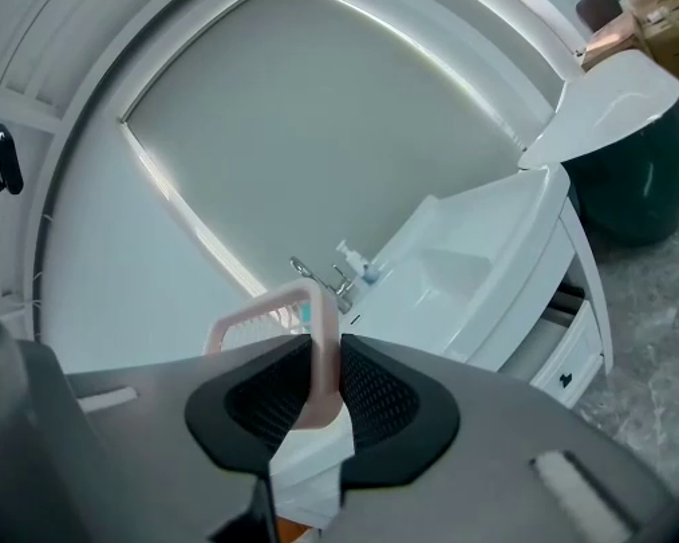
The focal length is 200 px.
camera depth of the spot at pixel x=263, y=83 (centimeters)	70
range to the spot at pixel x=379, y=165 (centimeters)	78
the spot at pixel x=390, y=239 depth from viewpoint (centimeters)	83
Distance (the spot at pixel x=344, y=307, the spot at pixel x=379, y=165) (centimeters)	60
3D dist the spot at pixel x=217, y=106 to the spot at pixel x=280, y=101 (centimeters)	35
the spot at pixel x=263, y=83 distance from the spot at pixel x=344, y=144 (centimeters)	55
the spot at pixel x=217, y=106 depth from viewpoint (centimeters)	72
